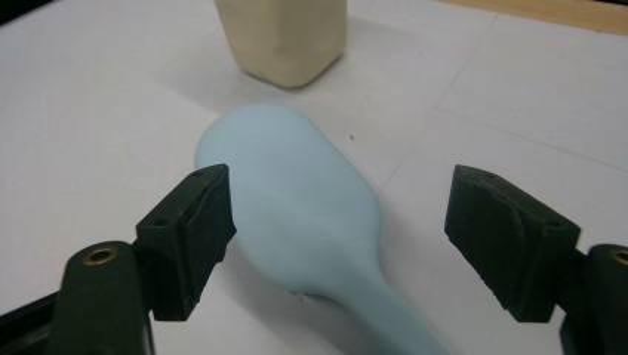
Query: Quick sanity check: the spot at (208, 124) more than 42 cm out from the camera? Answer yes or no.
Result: no
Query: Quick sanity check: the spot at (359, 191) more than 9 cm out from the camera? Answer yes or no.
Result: yes
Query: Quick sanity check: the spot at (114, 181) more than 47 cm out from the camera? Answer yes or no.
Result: no
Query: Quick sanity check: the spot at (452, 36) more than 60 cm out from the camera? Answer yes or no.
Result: no
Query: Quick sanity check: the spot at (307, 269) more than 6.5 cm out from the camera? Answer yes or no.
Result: yes
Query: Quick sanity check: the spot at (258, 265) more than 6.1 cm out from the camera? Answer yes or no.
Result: yes
